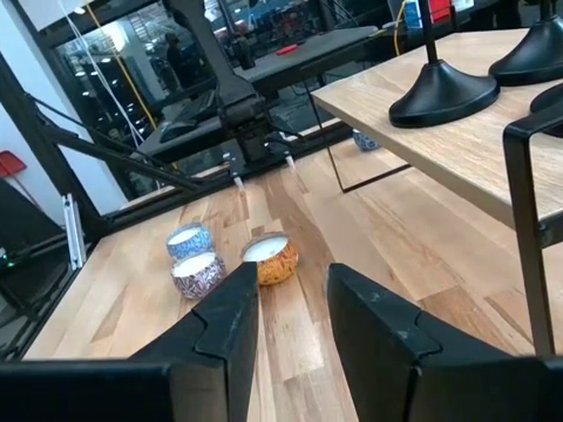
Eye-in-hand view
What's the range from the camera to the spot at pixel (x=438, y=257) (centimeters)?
36.3 cm
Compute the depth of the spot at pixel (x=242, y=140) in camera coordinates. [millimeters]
748 mm
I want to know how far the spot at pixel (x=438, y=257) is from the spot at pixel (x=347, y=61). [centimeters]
87.3 cm
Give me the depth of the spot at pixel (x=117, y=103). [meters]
3.524 m
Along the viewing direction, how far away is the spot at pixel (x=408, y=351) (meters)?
0.062 m
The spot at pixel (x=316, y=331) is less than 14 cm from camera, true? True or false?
False
